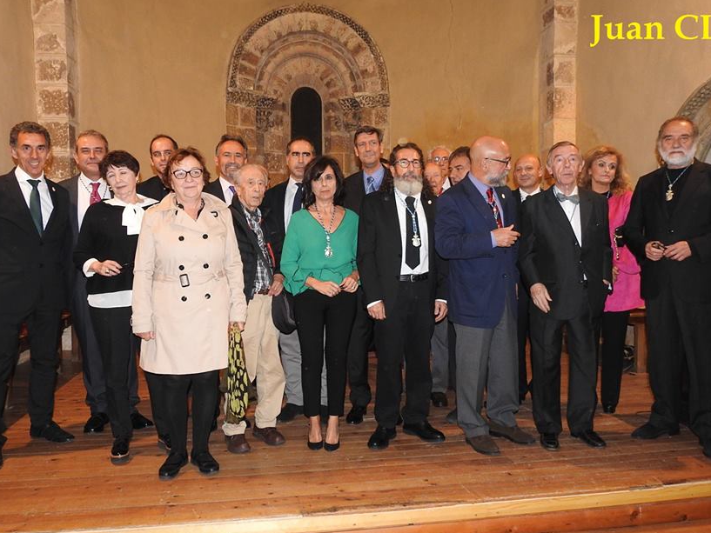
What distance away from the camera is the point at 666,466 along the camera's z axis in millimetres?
3141

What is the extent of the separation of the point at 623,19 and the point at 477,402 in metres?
4.55

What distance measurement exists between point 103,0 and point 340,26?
3.12 meters

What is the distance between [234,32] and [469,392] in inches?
264

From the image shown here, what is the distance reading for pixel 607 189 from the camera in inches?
162

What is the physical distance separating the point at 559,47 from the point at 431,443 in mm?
5094

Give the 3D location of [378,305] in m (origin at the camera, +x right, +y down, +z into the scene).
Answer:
(0.12, 0.21, 3.26)

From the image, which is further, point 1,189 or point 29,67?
point 29,67

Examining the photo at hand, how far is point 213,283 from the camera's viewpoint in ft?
9.64

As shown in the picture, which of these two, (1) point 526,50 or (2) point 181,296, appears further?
(1) point 526,50

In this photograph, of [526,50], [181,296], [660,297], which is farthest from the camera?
[526,50]

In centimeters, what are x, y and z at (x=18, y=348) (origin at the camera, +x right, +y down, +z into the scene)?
(-185, 45, 337)

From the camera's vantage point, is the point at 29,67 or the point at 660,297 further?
the point at 29,67

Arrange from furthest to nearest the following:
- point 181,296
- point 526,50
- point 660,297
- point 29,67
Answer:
point 526,50 > point 29,67 > point 660,297 > point 181,296

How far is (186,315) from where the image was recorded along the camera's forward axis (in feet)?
9.45

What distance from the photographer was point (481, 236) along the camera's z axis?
3.16 meters

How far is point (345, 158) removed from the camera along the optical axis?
8.84 metres

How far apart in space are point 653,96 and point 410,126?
11.2 feet

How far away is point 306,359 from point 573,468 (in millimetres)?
1459

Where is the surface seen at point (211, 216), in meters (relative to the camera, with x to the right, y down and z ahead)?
(-0.70, -0.25, 2.99)

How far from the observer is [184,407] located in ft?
9.96

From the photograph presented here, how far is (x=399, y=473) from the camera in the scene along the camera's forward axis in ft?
10.00

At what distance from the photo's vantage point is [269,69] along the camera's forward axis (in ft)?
28.0
